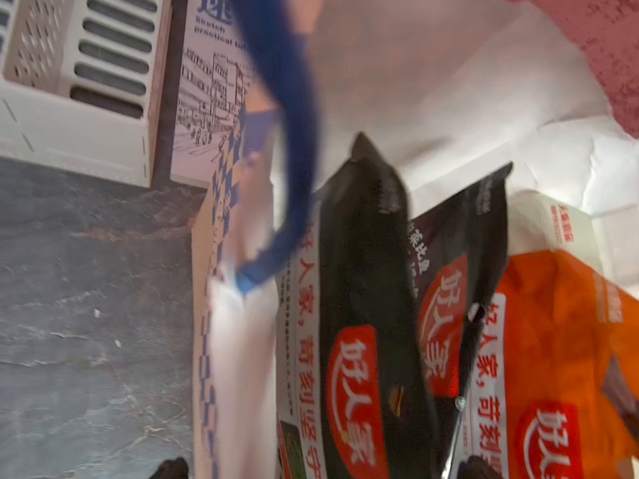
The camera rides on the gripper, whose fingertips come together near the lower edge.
> Tool tip moves 20 centimeters along its heading. Still short of the white sketch book located at <217, 73> afterwards?
yes
> Operator question: is the white sketch book located at <217, 73> to the gripper's left in this view?
yes
